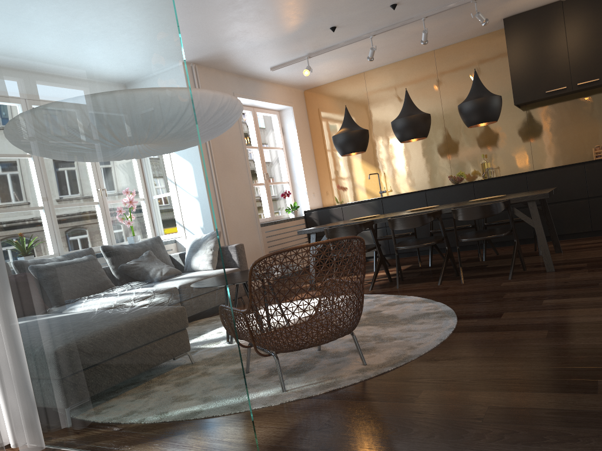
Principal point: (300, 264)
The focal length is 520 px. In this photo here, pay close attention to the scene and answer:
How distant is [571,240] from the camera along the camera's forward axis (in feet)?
20.2

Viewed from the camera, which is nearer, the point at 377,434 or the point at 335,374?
the point at 377,434

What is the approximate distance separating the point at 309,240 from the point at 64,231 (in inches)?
236

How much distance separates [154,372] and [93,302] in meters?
0.39

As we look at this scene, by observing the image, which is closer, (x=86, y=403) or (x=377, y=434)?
(x=377, y=434)

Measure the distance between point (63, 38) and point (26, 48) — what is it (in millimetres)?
223

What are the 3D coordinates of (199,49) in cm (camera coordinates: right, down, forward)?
(-110, -233, 563)

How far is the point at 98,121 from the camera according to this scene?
1.89 metres

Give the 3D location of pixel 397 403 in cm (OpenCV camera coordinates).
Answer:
(41, 59, 221)

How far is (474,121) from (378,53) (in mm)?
2532

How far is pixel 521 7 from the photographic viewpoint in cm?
611

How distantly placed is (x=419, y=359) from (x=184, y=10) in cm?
368

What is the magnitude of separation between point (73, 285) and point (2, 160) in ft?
2.10

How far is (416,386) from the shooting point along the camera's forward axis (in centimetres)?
237

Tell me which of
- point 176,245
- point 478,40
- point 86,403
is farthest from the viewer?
point 478,40

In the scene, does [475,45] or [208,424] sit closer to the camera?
[208,424]

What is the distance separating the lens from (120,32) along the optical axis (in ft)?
5.78

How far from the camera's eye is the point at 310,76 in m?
7.53

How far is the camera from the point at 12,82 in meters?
2.09

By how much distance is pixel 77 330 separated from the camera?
7.07 ft

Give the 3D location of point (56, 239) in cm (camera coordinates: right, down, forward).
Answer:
(-100, -10, 212)

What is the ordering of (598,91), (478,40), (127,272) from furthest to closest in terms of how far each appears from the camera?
(478,40), (598,91), (127,272)

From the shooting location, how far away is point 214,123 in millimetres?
3223
